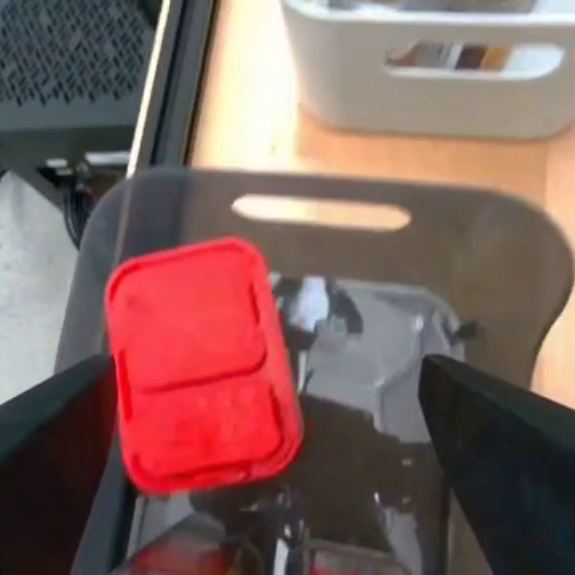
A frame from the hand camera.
1. How far is the light grey bin at column 476, row 72 beyond where the jaws currently end, along the gripper axis, in m? Answer in JSON.
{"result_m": 0.108}
2. Give me the side offset to the light grey bin at column 476, row 72, measured from the fingertips. Measure in m. Answer in JSON. Positive means left.
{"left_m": -0.082}
3. In the end effector frame, what up/down move lines me up with the light grey bin at column 476, row 72, in m? Answer in JSON. Use signs: + is down.
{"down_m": -0.067}
